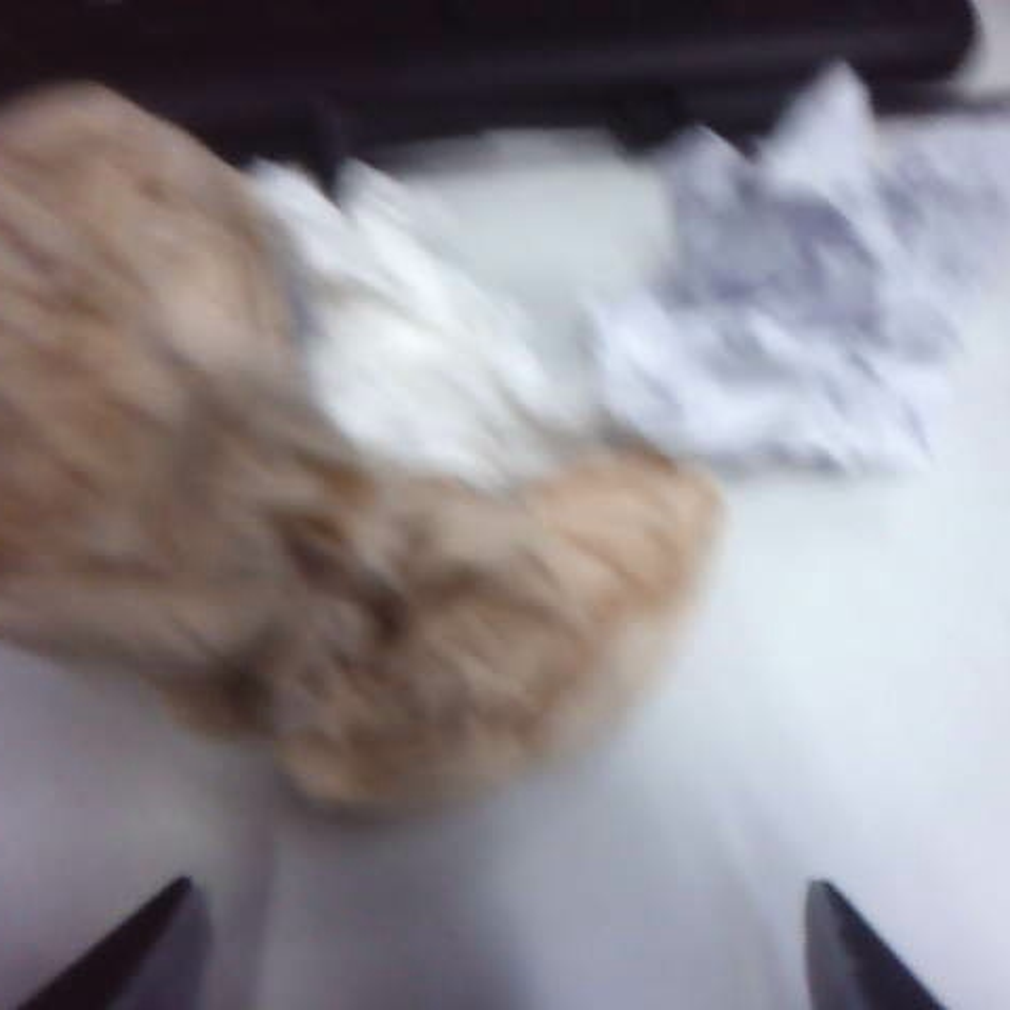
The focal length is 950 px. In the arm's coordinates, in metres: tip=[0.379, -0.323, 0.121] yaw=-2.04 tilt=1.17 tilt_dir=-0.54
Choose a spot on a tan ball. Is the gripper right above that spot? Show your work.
Tan ball: at (283, 527)
Going straight down, the gripper lands at: (472, 971)
Error right in the image ≈ -0.027 m
Error up in the image ≈ 0.031 m
Image right, in the arm's axes = (cos(yaw), sin(yaw)) = (cos(-2.04), sin(-2.04)) = (-0.452, -0.892)
Image up, in the arm's axes = (-sin(yaw), cos(yaw)) = (0.892, -0.452)
Move = error right * image right + error up * image up = -0.027 * (-0.452, -0.892) + 0.031 * (0.892, -0.452) = (0.040, 0.010) m
New position = tip + move = (0.379, -0.323) + (0.040, 0.010) = (0.419, -0.313) m
Distance to move = sqrt(0.040^2 + 0.010^2) = 0.041 m
Lined up (within 0.02 m)? 0.041 >= 0.02, so no
